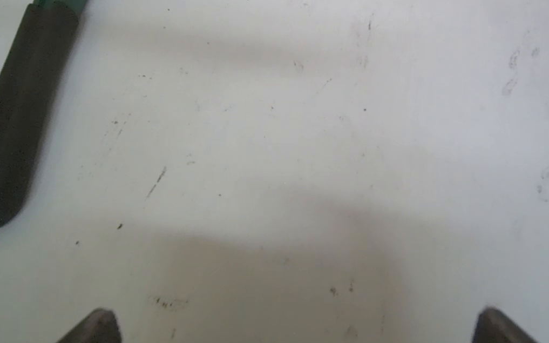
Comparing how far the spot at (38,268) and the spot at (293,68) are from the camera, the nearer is the spot at (38,268).
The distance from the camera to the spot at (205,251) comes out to 14.5 cm.
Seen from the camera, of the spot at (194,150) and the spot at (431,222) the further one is the spot at (194,150).
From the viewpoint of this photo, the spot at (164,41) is 18.8 cm away.
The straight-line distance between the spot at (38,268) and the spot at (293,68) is 13.1 cm.
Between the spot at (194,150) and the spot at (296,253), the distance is 6.1 cm.
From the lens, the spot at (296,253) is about 14.2 cm away.
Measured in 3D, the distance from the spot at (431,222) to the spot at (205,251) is 8.8 cm.
